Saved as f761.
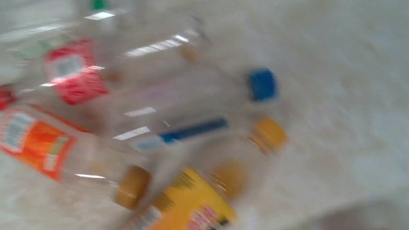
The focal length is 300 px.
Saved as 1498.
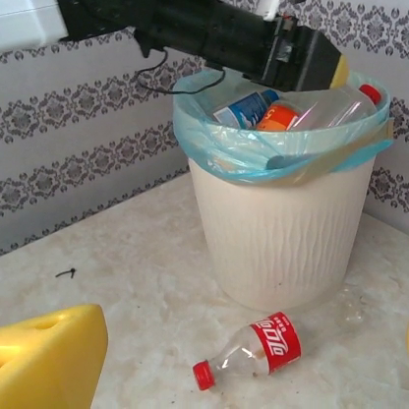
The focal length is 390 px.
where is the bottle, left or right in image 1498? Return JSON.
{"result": "right"}
